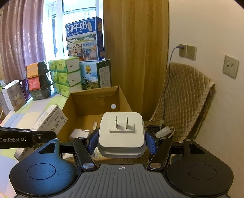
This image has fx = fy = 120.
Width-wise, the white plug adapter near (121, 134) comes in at fifty-one millimetres.
